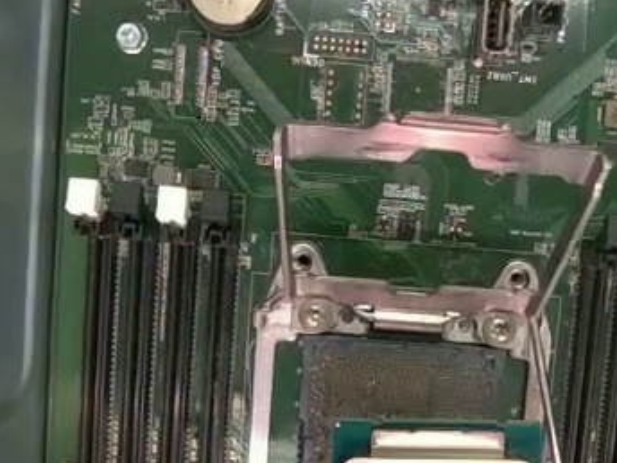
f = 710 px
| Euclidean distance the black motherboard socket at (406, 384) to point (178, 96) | 9 cm |
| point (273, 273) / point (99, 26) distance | 8 cm |
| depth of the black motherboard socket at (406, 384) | 18 cm |
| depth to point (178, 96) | 19 cm |
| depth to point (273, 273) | 19 cm |
